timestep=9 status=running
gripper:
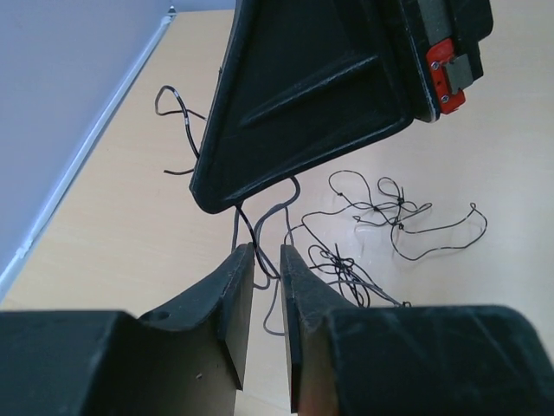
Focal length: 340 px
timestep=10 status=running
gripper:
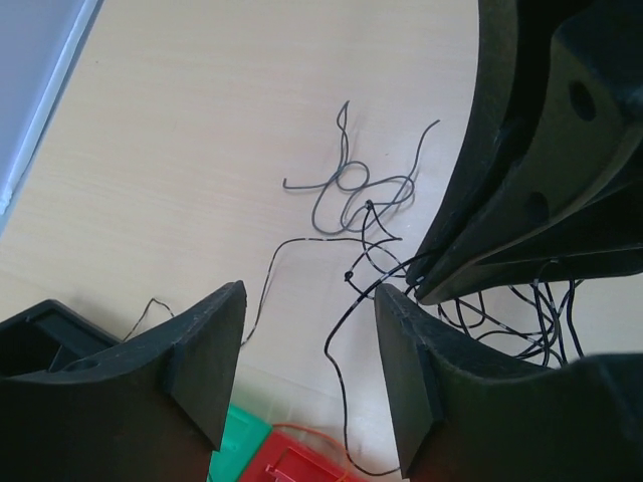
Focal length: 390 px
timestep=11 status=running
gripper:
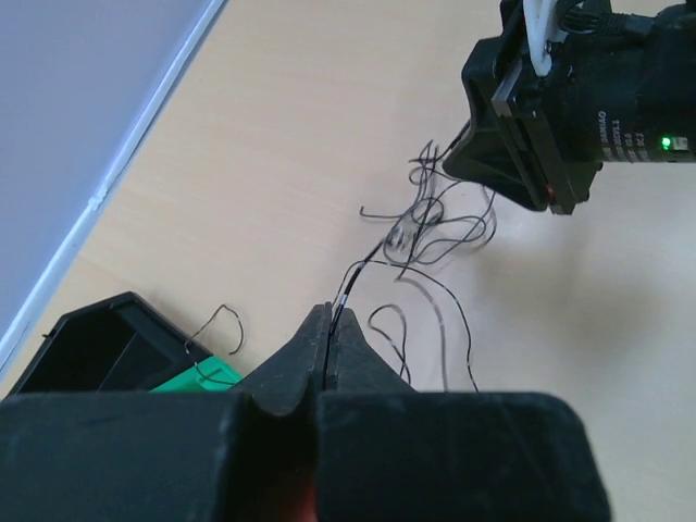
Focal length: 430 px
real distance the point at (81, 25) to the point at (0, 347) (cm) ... 36.8
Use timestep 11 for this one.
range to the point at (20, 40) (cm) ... 40.4
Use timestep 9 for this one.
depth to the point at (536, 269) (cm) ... 32.1
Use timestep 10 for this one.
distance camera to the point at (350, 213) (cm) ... 33.5
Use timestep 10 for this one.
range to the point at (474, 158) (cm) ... 11.3
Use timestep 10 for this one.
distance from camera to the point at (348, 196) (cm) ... 33.8
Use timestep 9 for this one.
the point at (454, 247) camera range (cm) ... 34.8
